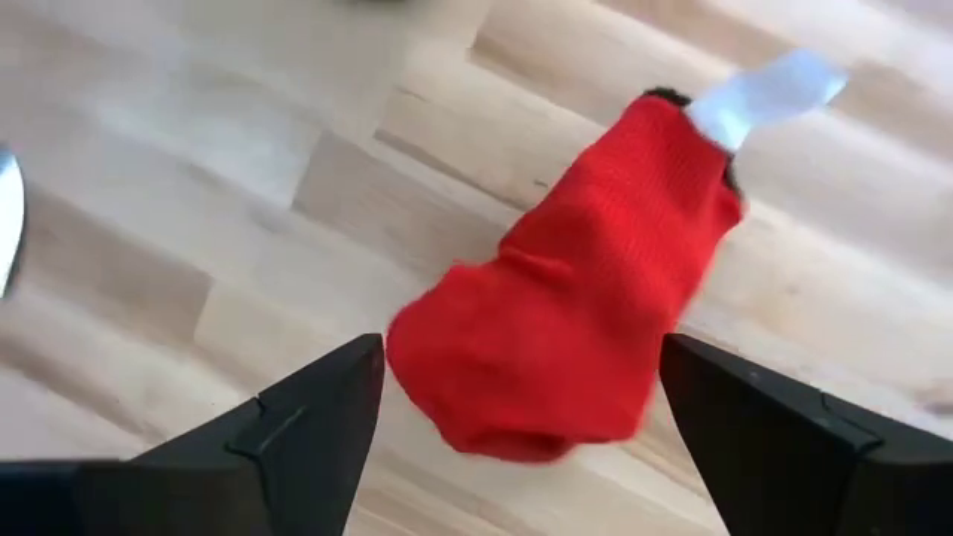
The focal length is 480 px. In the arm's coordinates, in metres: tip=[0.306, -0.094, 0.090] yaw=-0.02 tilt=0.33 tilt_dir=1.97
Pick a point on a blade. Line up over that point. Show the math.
Blade: pixel (11, 180)
Going straight down, the gripper lands at: (537, 323)
Gap right in the picture ≈ -0.243 m
Gap up in the picture ≈ 0.050 m
Picture right, in the arm's axes = (cos(yaw), sin(yaw)) = (cos(-0.02), sin(-0.02)) = (1.000, -0.020)
Picture up, in the arm's axes = (-sin(yaw), cos(yaw)) = (0.020, 1.000)
Move = gap right × picture right + gap up × picture up = -0.243 × (1.000, -0.020) + 0.050 × (0.020, 1.000) = (-0.242, 0.055) m
Goal = tip + move = (0.306, -0.094) + (-0.242, 0.055) = (0.064, -0.039) m
Distance to move = √((-0.242)² + 0.055²) = 0.248 m
Already lined up (within 0.02 m)? 0.248 ≥ 0.02, so no
